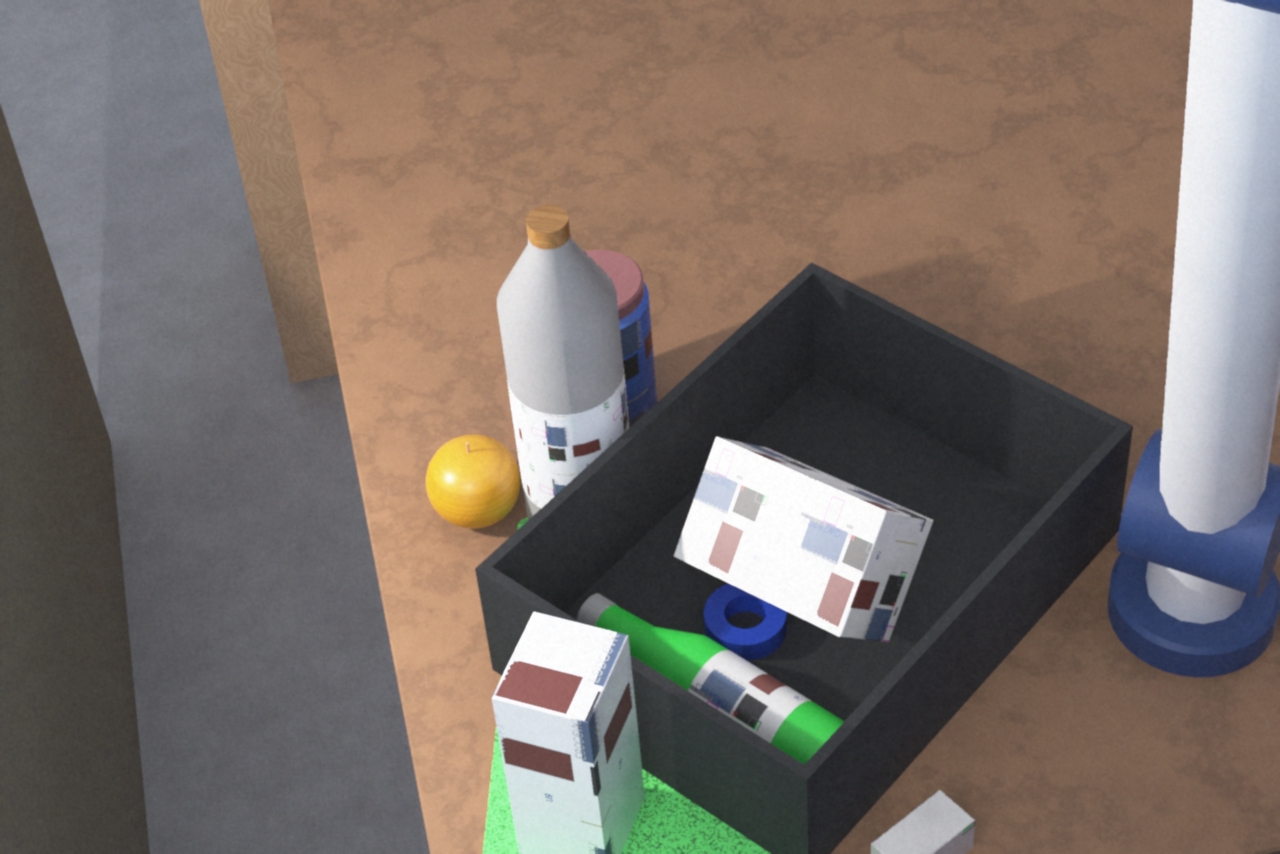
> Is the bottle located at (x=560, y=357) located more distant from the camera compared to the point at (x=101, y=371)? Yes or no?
No.
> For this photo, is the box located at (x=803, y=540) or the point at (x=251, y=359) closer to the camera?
In the comparison between the box located at (x=803, y=540) and the point at (x=251, y=359), the closer to the camera is the box located at (x=803, y=540).
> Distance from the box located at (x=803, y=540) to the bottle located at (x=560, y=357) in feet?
The actual distance between the bottle located at (x=560, y=357) and the box located at (x=803, y=540) is close to 0.7 feet.
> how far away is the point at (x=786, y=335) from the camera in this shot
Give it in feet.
From the viewpoint of this photo, the point at (x=786, y=335) is 6.3 feet away.
